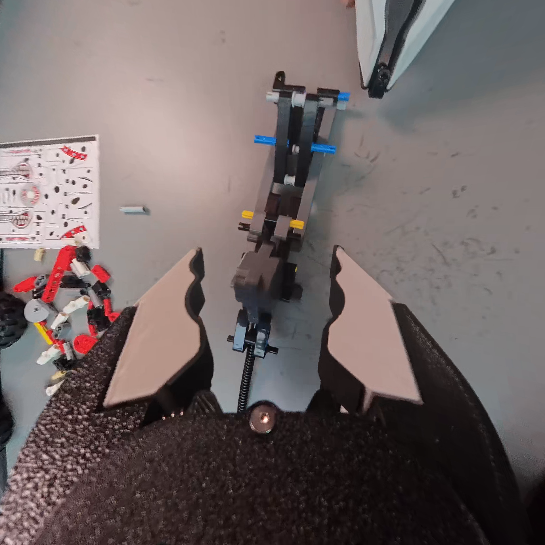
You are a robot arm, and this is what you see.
(1) Distance of the surface at (39, 125) from the lens? (Unit: cm) Return JSON.
Solution: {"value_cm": 22.5}
(2) What's the z-distance of the sticker sheet at pixel (47, 191) from the camera? (Unit: cm) Return JSON.
Solution: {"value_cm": 22.3}
(3) I want to know how far the surface at (466, 464) is from the camera. (Unit: cm) Return JSON.
Solution: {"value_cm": 4.8}
(4) the surface at (131, 251) or the surface at (148, 346) nearer to camera
Return JSON.
Solution: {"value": "surface at (148, 346)"}
(5) Taking depth into account, what's the distance between the small grey tube at pixel (134, 210) and the surface at (148, 346)? (Unit: cm) Return JSON.
Solution: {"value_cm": 17.2}
